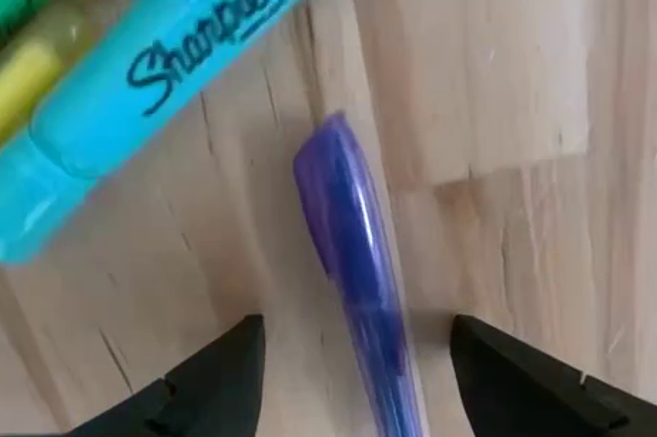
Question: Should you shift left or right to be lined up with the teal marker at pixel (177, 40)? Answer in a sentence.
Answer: With the gripper as reference, the teal marker at pixel (177, 40) sits to the left.

